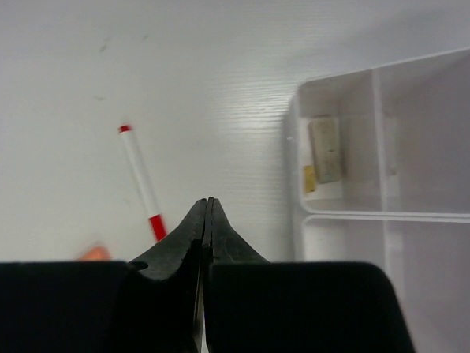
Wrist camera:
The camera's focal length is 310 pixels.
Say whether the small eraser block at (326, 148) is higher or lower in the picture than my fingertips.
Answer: higher
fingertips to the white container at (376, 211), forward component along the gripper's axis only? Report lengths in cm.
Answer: 2.3 cm
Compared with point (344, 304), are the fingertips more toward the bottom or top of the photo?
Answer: top
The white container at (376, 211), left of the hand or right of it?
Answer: right
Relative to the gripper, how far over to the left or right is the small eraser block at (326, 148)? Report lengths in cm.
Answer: right: 10.0 cm
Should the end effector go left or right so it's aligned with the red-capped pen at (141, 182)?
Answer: left
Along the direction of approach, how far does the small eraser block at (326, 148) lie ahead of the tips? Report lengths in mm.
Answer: 107 mm
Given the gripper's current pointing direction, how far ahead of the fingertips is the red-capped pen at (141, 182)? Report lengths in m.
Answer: 0.101 m
